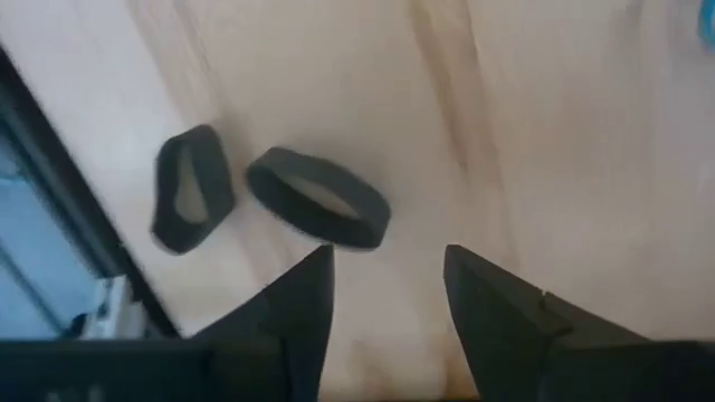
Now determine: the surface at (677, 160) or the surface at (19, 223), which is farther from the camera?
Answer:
The surface at (19, 223) is farther.
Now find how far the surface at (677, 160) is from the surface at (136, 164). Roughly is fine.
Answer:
Straight line: 210 mm.
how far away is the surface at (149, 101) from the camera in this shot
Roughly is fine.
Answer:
About 148 mm from the camera.
